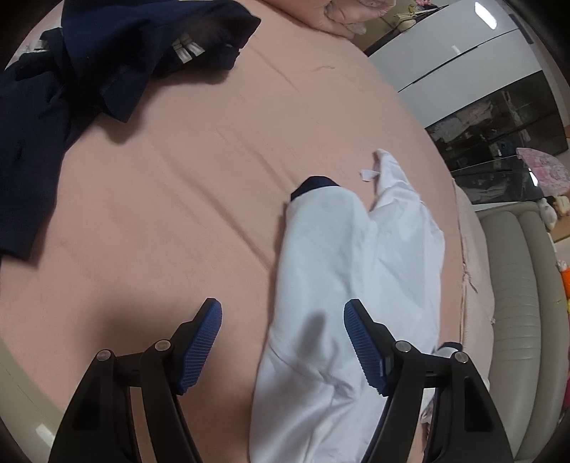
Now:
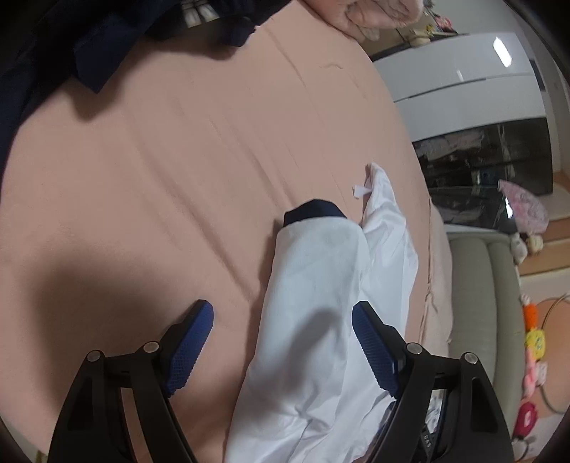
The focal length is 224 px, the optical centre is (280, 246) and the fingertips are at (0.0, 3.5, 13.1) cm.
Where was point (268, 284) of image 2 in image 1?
[281, 251]
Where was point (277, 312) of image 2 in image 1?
[289, 273]
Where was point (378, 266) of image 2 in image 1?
[395, 239]
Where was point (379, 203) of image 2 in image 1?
[390, 183]
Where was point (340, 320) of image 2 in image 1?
[347, 275]
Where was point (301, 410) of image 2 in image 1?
[324, 372]
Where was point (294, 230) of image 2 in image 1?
[296, 203]
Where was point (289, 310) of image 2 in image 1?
[299, 270]
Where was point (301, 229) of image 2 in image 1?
[301, 200]
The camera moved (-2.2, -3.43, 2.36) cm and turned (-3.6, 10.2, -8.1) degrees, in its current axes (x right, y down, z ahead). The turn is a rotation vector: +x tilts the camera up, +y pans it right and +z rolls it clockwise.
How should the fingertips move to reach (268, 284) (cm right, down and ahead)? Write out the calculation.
Same point in image 1: (281, 251)
Lens distortion: small
With the camera's turn undone = (281, 251) rotated by (3.6, -10.2, 8.1) degrees = (241, 234)
Parallax in y = 234 - 284 = -50 px
Pixels from centre = 234 - 246 = -12 px
Depth = (focal length × move down - pixels from centre × move ahead) / parallax = (224 × (-3.43) - (-12) × 2.36) / (-50) = (-768.32 - (-28.32)) / (-50) = -740 / (-50) = 14.8 cm
Right of the camera = (x - centre x) × depth / focal length = (268 - 280) × 14.8 / 224 = -0.8 cm
Down from the camera = (y - centre y) × depth / focal length = (284 - 246) × 14.8 / 224 = 2.5 cm
From the fingertips = (right, down, depth) - fingertips = (-0.8, 2.5, 14.8) - (0.0, 3.5, 13.1) = (-0.8, -1.0, 1.7) cm
Between the fingers? no
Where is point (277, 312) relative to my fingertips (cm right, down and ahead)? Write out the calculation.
Same point in image 1: (289, 273)
Lens distortion: small
With the camera's turn undone = (289, 273) rotated by (3.6, -10.2, 8.1) degrees = (246, 257)
Parallax in y = 257 - 312 = -55 px
Pixels from centre = 257 - 246 = 11 px
Depth = (focal length × move down - pixels from centre × move ahead) / parallax = (224 × (-3.43) - 11 × 2.36) / (-55) = (-768.32 - 25.96) / (-55) = -794.28 / (-55) = 14.4 cm
Right of the camera ≈ -0.2 cm
Down from the camera ≈ 4.4 cm
From the fingertips = (right, down, depth) - fingertips = (-0.2, 4.4, 14.4) - (0.0, 3.5, 13.1) = (-0.2, 0.9, 1.3) cm
Between the fingers? maybe
